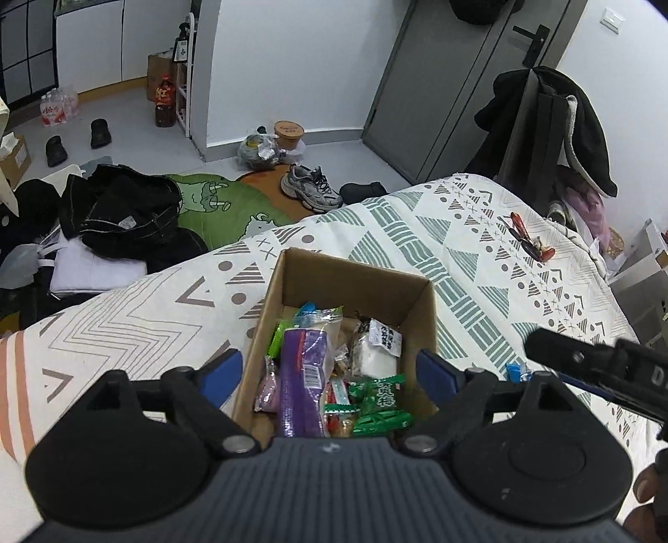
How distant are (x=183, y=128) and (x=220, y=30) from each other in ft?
2.113

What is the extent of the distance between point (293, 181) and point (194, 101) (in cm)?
61.5

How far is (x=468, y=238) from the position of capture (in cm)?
53.7

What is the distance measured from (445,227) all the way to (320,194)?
672 mm

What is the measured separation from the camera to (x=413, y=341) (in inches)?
12.00

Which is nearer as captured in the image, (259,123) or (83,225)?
(83,225)

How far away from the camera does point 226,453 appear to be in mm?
57

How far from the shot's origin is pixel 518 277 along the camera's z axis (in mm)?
508

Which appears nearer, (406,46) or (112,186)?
(112,186)

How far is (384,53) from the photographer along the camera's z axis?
1.274 meters

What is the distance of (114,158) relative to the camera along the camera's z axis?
111.3cm

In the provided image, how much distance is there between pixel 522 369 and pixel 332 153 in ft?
4.656

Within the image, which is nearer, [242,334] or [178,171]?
[242,334]

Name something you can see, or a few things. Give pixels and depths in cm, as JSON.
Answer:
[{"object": "long purple packet", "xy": [303, 376], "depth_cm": 25.5}, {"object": "rack", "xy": [551, 125], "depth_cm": 57.5}, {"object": "green rug", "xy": [221, 205], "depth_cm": 108.5}, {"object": "open cardboard box", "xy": [292, 276], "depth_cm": 32.5}, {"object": "green plum-candy packet", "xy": [378, 403], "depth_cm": 25.3}, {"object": "bottle", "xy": [165, 107], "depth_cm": 124.9}]

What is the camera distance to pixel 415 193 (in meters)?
0.581

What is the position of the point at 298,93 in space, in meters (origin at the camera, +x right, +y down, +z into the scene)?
(-0.142, -0.846, 1.243)

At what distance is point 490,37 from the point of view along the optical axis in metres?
0.873

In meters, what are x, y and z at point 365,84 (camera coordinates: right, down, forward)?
(0.185, -1.010, 1.394)
